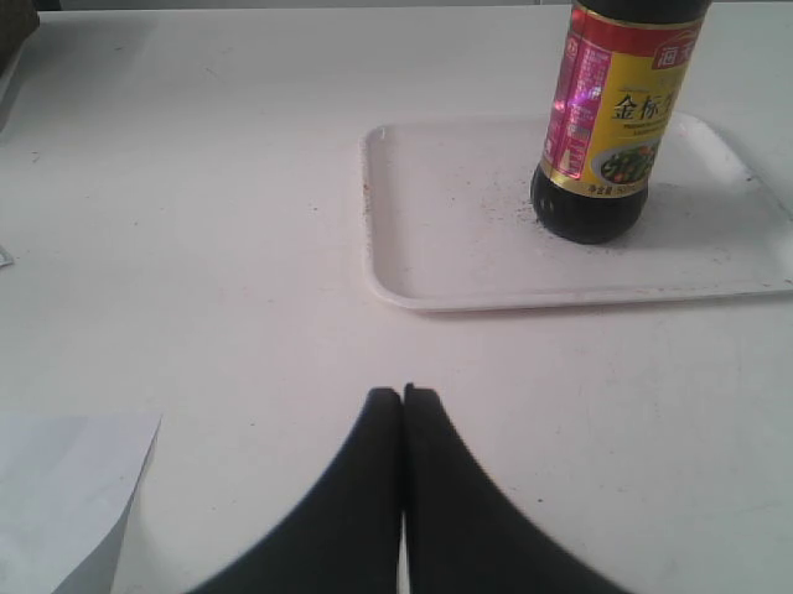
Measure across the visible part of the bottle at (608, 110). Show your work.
Physical size: about 5.8 cm
Opposite edges: (556, 93), (665, 129)
Size in the image = sqrt((665 - 556)^2 + (129 - 93)^2) = 115 px
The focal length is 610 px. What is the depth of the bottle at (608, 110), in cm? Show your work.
Depth = focal length * physical size / size in the image = 610 * 5.8 / 115 = 30.8 cm
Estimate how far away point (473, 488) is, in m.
0.081
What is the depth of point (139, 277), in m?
0.348
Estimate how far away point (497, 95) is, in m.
0.516
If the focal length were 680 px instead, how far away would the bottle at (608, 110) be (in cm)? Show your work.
Depth = focal length * physical size / size in the image = 680 * 5.8 / 115 = 34.3 cm
